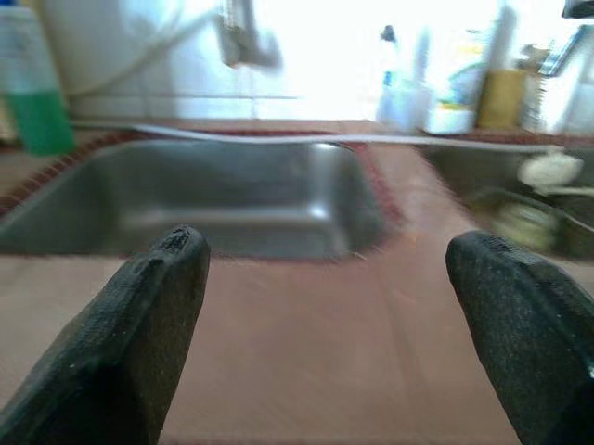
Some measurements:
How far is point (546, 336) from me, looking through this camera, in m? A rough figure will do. 0.06
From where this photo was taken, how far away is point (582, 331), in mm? 59
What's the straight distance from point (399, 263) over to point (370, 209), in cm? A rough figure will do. 14
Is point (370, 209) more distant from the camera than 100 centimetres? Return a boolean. False
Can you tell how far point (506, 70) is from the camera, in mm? 594
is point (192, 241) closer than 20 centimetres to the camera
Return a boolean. True
